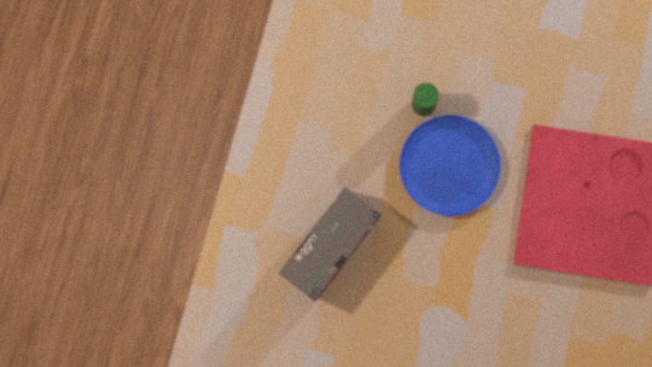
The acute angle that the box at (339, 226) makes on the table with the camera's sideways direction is 52 deg.
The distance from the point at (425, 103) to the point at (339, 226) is 185 mm.
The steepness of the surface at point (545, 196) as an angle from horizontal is 0 deg.
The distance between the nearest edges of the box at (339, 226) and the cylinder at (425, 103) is 135 mm.
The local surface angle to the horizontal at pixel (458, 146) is 0 deg.
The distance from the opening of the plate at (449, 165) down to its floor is 11 mm.
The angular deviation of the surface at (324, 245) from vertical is 90 deg.
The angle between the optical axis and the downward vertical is 6 deg.
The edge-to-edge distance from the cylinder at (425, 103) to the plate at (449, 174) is 7 mm.
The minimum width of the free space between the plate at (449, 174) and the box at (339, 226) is 44 mm.
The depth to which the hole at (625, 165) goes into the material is 6 mm.
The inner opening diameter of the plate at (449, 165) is 128 mm.
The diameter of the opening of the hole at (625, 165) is 44 mm.
